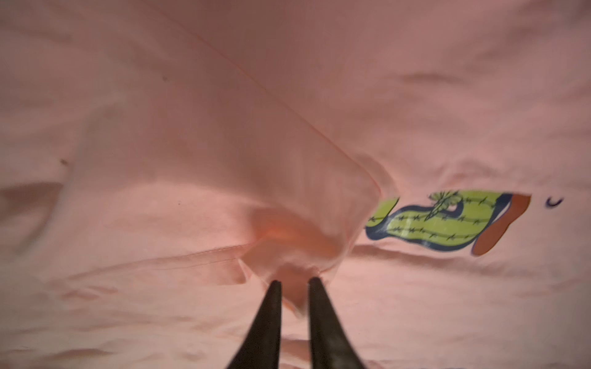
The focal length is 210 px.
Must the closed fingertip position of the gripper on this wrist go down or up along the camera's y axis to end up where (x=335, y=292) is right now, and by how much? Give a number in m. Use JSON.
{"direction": "down", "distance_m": 0.037}

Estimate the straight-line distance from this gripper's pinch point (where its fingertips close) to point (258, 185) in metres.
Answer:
0.058

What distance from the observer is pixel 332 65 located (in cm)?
10.2

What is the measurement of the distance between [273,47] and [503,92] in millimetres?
129

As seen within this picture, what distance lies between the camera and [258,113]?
107 millimetres

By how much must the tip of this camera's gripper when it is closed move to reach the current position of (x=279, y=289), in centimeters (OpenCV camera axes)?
(-0.6, -0.6, -0.7)

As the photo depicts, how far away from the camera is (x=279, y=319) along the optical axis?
8.3cm

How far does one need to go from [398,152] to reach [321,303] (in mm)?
92

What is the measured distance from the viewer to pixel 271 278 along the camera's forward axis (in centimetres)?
11.3

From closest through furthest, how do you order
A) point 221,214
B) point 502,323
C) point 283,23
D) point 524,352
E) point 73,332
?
point 283,23 < point 221,214 < point 73,332 < point 502,323 < point 524,352

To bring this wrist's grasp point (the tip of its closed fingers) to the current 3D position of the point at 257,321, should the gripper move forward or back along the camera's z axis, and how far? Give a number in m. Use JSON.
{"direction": "back", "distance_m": 0.024}

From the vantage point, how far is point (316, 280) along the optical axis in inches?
3.30

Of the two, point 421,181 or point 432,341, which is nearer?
point 421,181

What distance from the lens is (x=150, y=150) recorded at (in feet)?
0.357

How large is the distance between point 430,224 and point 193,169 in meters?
0.162

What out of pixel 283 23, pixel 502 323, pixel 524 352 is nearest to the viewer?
pixel 283 23

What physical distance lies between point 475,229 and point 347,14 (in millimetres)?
165

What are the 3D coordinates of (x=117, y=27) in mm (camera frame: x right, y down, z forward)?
(-76, -59, 88)

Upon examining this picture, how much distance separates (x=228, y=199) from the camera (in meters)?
0.124

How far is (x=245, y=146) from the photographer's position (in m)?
0.113

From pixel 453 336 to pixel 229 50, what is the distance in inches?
11.98

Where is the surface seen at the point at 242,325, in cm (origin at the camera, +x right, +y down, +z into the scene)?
(-4.4, 11.6, 17.1)

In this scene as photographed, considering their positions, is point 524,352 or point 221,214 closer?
point 221,214

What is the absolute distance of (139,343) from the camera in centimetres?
16.7

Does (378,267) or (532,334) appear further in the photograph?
(532,334)

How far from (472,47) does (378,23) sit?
52 millimetres

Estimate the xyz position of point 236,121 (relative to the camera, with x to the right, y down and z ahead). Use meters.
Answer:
(-0.031, -0.026, 0.108)
